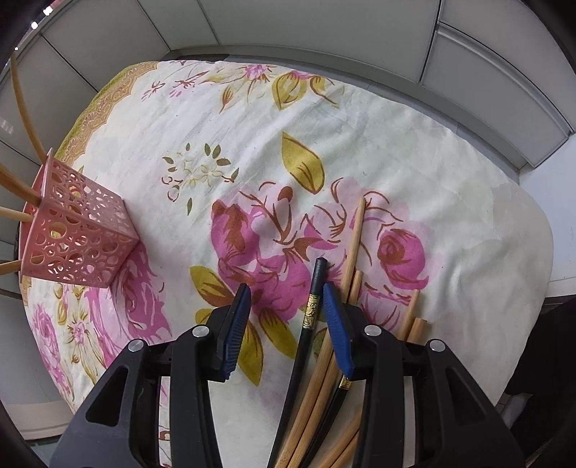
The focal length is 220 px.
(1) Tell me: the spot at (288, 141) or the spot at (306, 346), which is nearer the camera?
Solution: the spot at (306, 346)
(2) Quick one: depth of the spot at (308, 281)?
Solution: 12.9 centimeters
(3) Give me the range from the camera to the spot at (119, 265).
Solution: 15.6 centimeters
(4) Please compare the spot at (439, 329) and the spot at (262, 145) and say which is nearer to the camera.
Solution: the spot at (439, 329)
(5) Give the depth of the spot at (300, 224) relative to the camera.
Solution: 13.8 centimeters
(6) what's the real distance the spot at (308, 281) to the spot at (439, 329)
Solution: 9.1 centimeters
